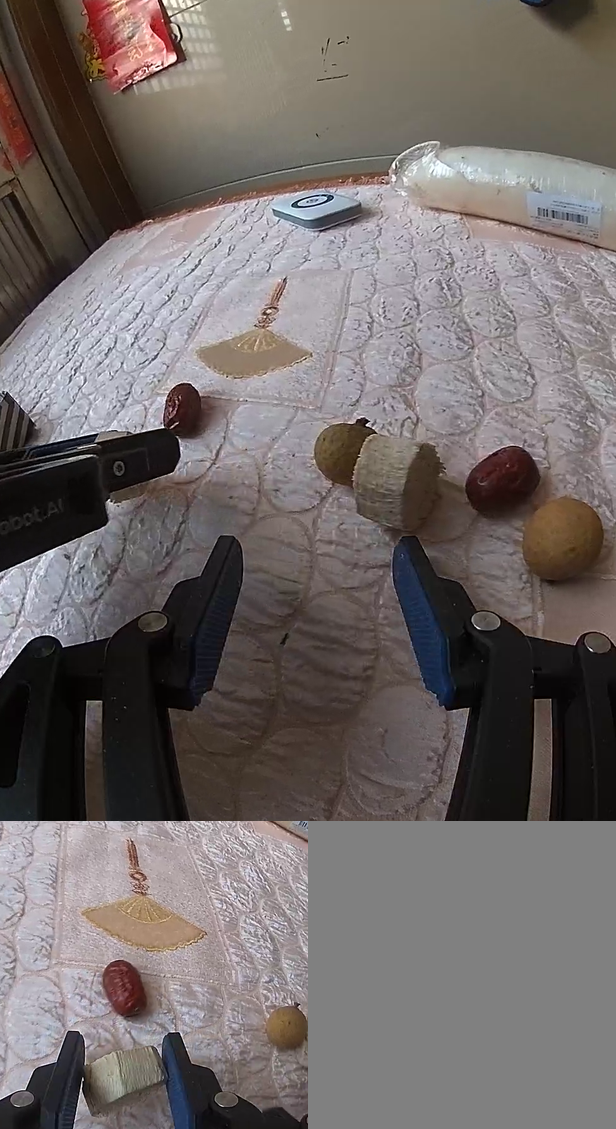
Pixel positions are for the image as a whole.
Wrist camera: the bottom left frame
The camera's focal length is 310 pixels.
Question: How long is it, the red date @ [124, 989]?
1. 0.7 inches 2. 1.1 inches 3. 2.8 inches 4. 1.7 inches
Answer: 2.

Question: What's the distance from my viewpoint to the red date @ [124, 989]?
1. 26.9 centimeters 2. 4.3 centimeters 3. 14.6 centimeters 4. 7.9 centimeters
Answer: 3.

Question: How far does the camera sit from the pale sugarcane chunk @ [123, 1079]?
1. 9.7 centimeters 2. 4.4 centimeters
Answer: 1.

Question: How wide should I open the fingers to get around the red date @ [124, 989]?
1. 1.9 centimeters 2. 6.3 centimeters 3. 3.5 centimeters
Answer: 1.

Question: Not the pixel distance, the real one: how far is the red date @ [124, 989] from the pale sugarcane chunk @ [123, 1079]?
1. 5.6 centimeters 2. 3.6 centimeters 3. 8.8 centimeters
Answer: 1.

